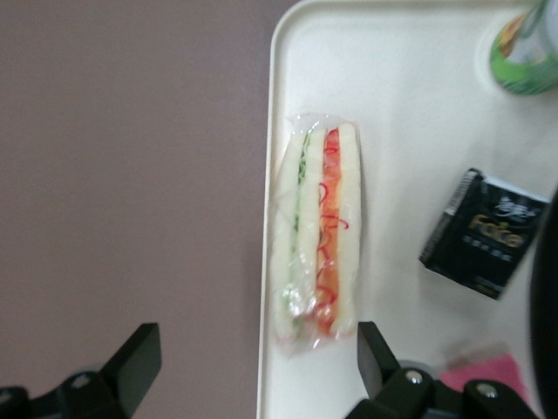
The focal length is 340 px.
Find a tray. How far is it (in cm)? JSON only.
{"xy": [411, 105], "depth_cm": 23.2}
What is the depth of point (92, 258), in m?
0.296
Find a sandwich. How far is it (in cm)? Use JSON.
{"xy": [316, 229], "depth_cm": 23.5}
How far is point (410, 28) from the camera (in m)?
0.224
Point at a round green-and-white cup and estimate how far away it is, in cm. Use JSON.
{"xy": [521, 48], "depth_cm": 18.4}
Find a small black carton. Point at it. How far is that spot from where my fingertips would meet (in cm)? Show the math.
Where the fingertips would meet: at (261, 325), depth ~ 15.5 cm
Small black carton: at (485, 234), depth ~ 20.9 cm
Forward = object depth - fingertip depth = 20.9 - 15.5 = 5.4 cm
Right of the fingertips ~ 13.7 cm
Down from the fingertips ~ -3.8 cm
Total distance = sqrt(forward**2 + right**2 + down**2) = sqrt(5.4**2 + 13.7**2 + (-3.8)**2) = 15.2 cm
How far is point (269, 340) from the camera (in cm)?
27.7
